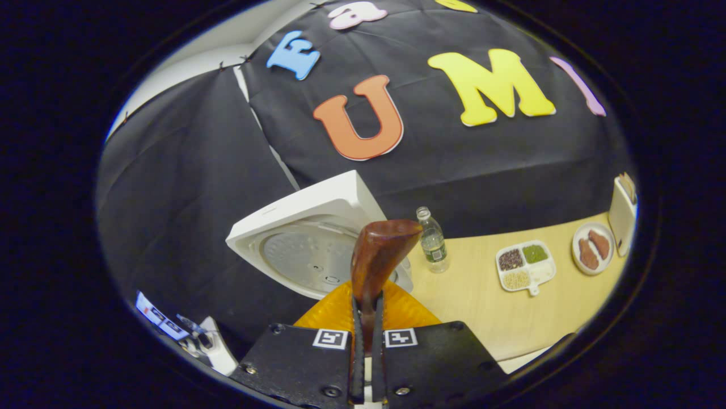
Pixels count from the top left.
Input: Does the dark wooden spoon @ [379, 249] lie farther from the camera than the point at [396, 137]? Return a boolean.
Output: False
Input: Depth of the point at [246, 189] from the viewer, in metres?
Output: Estimated at 0.668 metres.
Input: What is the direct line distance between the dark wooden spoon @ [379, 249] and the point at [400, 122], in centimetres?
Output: Estimated: 54.7 centimetres.
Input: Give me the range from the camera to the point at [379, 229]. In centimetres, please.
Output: Estimated at 8.3 centimetres.
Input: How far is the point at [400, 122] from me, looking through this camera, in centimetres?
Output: 50.7 centimetres from the camera.
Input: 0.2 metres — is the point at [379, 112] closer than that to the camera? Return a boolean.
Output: False
